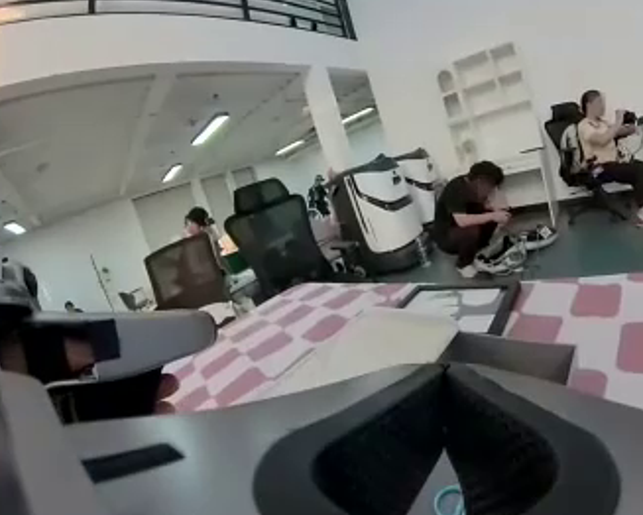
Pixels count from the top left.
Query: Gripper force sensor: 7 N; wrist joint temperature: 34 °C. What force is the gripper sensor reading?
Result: The gripper force sensor reads 7 N.
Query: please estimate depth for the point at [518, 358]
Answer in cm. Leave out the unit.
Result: 23
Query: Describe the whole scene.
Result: The view looks across a table with a pink and white checked covering into a large room with white walls and ceiling lights. Behind the table are office chairs, some white and black machines, a white shelf unit and a few people. Gray and black parts of the gripper fill the bottom of the picture.
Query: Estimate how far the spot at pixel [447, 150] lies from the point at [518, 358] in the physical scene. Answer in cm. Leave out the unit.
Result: 324
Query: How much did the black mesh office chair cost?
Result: I can't tell from the photo what the chair cost.
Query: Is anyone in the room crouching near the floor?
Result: Yes, a person in dark clothes is crouching near the floor.
